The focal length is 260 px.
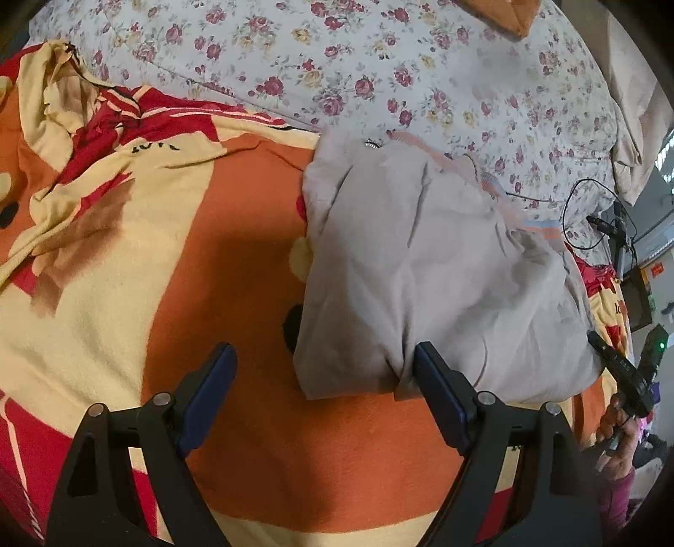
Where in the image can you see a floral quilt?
(379, 54)

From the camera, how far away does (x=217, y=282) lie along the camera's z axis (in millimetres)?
148

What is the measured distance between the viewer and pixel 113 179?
0.510 ft

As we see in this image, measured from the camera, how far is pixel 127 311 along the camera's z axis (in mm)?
116

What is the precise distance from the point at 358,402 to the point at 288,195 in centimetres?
16.5

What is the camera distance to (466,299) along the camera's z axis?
5.44 inches

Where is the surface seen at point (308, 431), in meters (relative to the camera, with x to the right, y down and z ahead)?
(-0.009, 0.084, 0.122)

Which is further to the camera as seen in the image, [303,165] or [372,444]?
[303,165]

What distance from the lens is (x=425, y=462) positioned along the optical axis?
0.130 metres

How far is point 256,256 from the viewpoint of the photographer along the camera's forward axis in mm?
166

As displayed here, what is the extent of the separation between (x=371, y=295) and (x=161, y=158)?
0.198 m

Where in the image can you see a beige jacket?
(421,269)

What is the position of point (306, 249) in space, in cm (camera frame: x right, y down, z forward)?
(-1.3, -1.9, 18.2)

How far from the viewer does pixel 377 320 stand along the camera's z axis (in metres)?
0.110

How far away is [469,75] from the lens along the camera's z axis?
0.858 ft

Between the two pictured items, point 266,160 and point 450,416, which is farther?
point 266,160

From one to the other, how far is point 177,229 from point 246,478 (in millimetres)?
157

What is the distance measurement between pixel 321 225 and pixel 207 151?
0.141 m

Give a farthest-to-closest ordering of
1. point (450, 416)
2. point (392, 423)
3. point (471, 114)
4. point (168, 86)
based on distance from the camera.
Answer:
point (471, 114)
point (168, 86)
point (392, 423)
point (450, 416)
